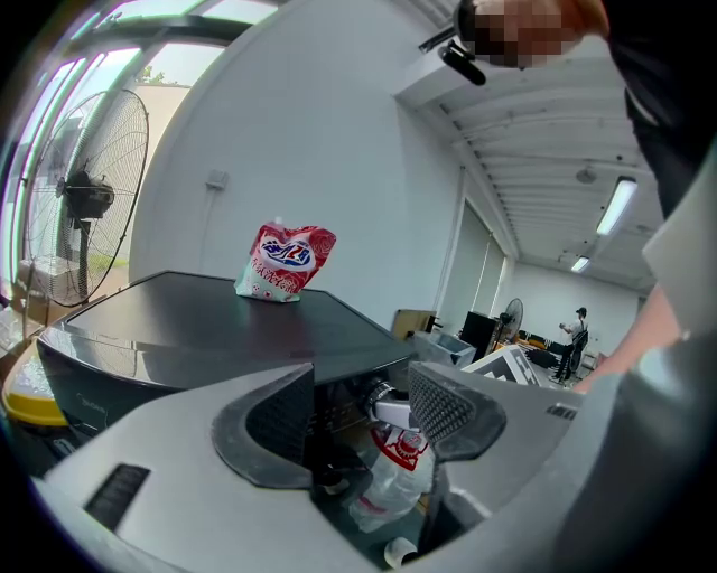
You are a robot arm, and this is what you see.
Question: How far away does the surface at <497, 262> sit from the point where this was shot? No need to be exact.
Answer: 3.4 m.

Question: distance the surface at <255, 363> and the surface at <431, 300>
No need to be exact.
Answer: 1.8 m.

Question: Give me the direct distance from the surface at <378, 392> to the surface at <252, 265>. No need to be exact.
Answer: 0.4 m.

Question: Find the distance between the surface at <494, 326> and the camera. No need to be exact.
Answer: 1.8 m.

